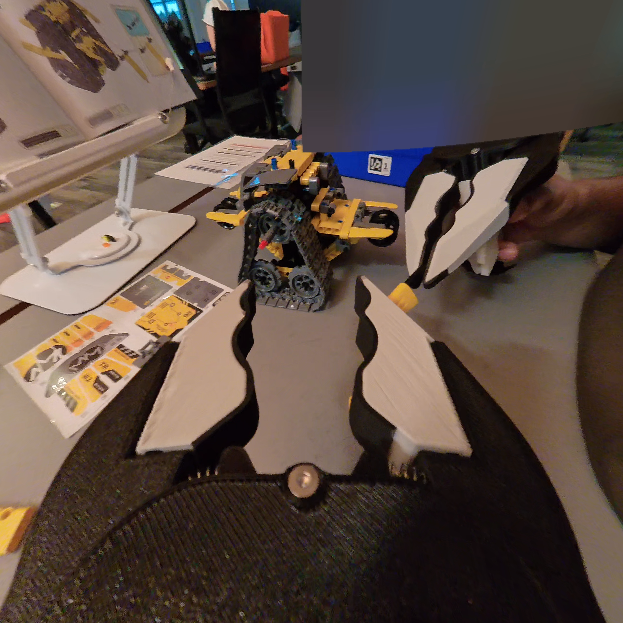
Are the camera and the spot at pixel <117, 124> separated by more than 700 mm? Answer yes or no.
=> no
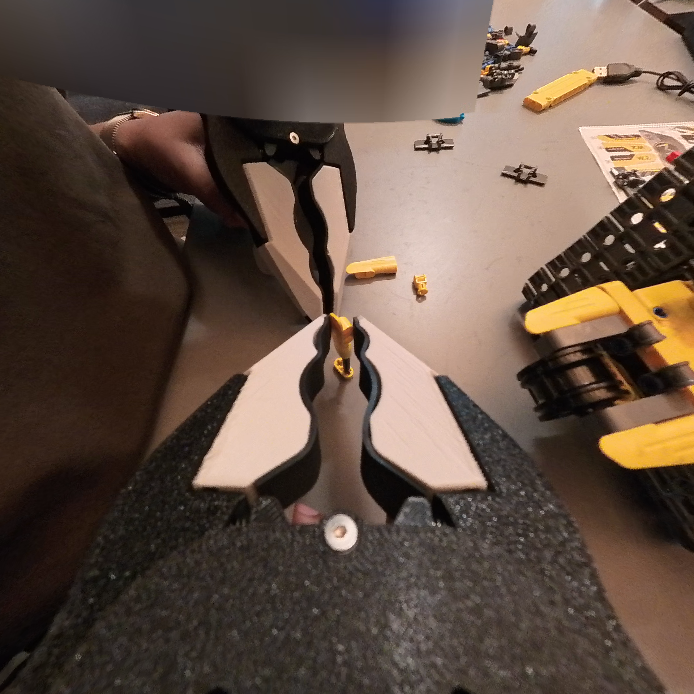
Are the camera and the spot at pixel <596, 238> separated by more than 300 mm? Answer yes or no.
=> no
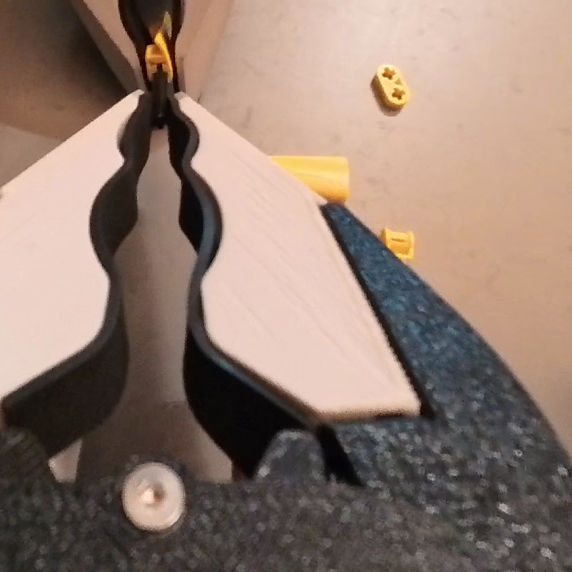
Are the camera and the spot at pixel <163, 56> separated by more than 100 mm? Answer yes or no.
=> yes
